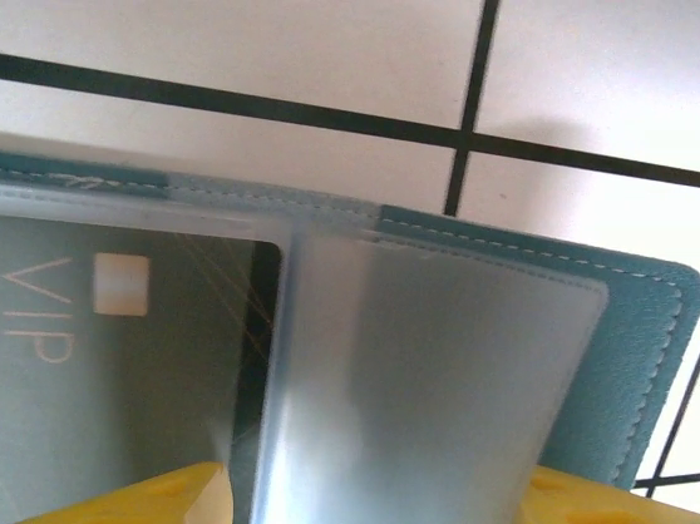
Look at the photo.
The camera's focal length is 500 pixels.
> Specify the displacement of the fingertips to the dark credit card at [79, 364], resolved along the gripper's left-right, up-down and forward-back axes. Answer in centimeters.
The move that takes the tool tip to the dark credit card at [79, 364], in its own frame, is 4.9 cm to the left, 2.4 cm up and 0.5 cm forward.
